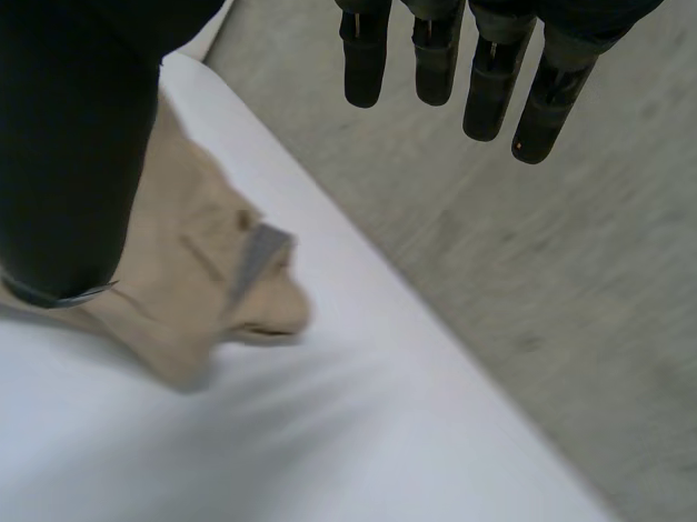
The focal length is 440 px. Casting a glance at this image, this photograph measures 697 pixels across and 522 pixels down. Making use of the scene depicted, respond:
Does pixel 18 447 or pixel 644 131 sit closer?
pixel 18 447

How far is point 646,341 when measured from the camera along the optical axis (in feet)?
1.60

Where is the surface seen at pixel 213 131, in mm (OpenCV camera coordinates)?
(-188, -181, 609)

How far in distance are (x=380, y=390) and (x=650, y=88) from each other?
44.2 centimetres

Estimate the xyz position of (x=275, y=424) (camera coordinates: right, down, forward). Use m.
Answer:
(-0.049, 0.110, 0.292)

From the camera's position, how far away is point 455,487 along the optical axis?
0.36m

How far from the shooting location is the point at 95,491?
0.20m

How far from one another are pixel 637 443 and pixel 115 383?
54.0 cm

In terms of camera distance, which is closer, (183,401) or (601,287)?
(183,401)

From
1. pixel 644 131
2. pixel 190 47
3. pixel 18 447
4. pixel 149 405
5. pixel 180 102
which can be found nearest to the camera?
pixel 18 447

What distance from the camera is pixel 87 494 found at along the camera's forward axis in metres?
0.20

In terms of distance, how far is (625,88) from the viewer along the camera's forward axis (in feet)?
1.61

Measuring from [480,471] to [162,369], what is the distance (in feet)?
0.99

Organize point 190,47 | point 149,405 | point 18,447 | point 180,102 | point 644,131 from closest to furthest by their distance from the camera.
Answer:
point 18,447 < point 149,405 < point 644,131 < point 180,102 < point 190,47

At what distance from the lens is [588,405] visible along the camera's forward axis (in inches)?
20.46

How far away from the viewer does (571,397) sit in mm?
529

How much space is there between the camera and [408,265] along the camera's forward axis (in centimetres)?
64.5

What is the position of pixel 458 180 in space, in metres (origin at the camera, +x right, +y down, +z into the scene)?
(0.151, -0.111, 0.601)

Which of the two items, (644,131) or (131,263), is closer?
(131,263)

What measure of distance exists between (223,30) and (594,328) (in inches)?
32.11

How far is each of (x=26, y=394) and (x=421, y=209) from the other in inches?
20.26

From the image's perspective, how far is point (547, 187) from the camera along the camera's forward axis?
0.54 m

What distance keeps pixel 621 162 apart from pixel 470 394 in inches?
12.51
